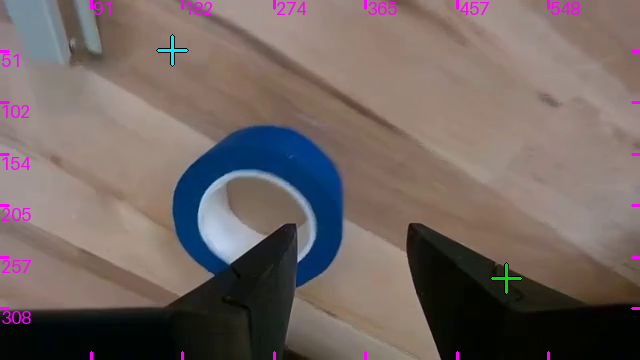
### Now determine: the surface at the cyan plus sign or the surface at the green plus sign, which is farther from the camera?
the surface at the cyan plus sign

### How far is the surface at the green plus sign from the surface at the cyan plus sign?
roughly 13.7 cm

